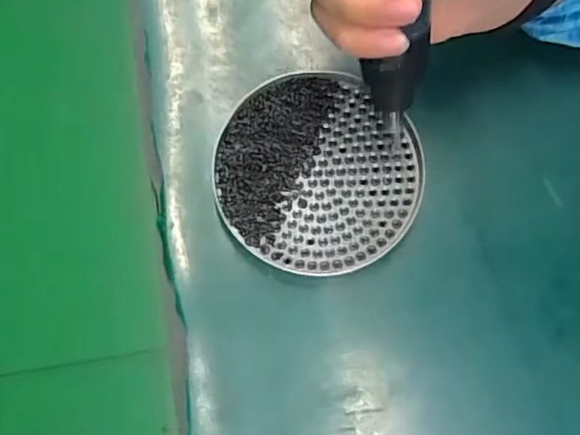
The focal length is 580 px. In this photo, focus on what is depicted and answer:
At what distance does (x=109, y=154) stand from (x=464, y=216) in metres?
0.248

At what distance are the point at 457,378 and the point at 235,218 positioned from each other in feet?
0.485

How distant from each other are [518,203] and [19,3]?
0.335 meters

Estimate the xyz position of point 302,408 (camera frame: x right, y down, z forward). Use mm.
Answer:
(7, 101, 313)

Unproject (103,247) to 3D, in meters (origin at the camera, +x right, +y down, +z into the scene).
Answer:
(-0.131, 0.021, 0.413)

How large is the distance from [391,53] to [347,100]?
9.7cm

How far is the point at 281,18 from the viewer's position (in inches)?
14.00

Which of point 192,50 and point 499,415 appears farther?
point 192,50

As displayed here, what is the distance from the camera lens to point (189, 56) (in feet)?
1.142

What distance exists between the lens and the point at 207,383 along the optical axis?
31.3 cm

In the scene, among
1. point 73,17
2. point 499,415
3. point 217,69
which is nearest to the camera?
point 499,415

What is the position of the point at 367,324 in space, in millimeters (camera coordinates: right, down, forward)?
(43, 59, 322)

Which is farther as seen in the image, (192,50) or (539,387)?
(192,50)

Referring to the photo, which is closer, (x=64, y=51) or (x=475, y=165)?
(x=475, y=165)

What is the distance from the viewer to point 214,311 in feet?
1.046

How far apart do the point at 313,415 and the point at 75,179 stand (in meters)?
0.231

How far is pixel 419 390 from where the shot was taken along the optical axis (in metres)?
0.314

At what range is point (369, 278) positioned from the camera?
1.069 feet

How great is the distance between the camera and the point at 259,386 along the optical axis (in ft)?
1.030

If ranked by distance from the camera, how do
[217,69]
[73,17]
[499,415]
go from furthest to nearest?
[73,17], [217,69], [499,415]

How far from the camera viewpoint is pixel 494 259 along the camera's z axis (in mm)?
325

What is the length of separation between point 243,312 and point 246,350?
0.065 feet

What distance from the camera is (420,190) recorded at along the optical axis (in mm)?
322
